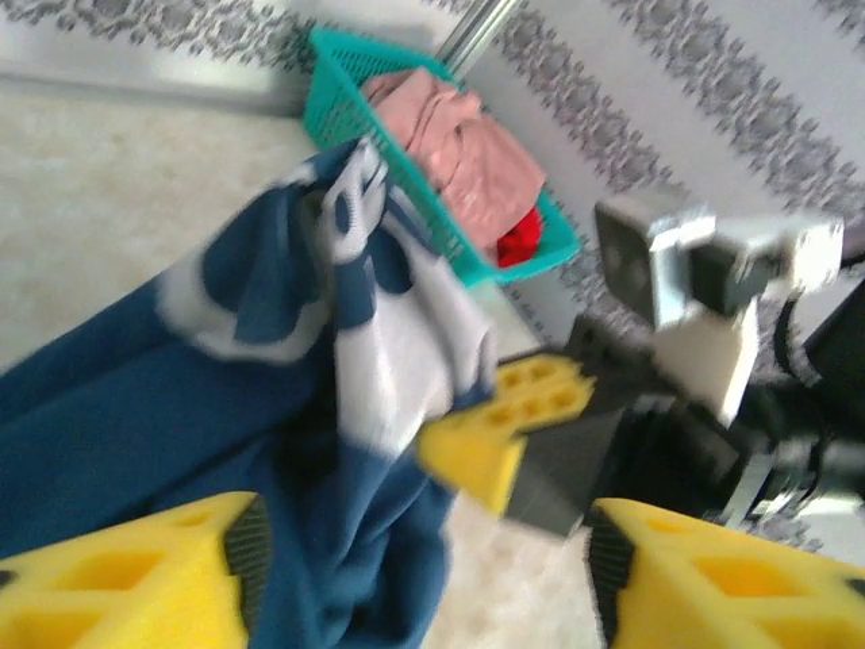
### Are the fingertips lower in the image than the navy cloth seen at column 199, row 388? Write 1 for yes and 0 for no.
1.

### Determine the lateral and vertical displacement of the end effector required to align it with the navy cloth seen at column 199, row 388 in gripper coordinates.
Aligning the claw with the navy cloth seen at column 199, row 388 in the tool frame takes 0.08 meters to the left and 0.02 meters down.

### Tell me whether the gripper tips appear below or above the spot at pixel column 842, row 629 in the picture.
The gripper tips appear above the spot at pixel column 842, row 629 in the picture.

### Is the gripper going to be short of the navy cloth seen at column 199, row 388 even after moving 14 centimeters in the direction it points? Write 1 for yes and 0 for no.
0

